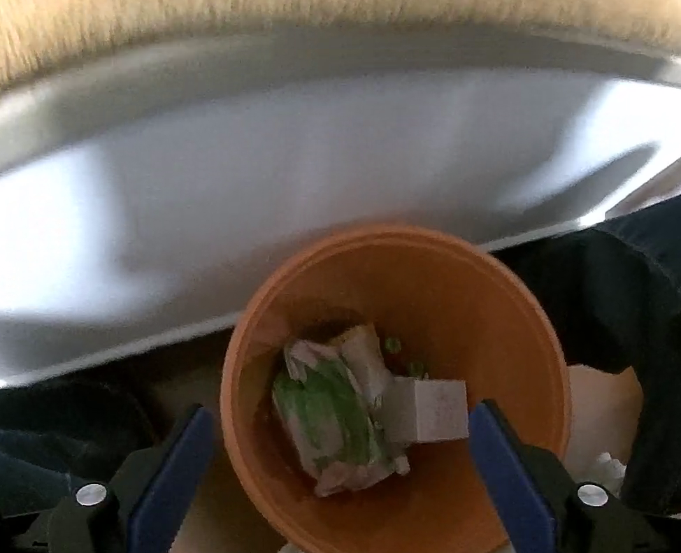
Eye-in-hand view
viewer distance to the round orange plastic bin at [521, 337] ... 31.1 cm.
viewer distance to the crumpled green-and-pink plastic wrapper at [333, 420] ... 42.1 cm.
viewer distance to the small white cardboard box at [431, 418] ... 38.1 cm.
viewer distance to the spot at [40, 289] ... 22.1 cm.
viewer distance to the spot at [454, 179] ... 29.3 cm.
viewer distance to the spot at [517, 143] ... 26.4 cm.
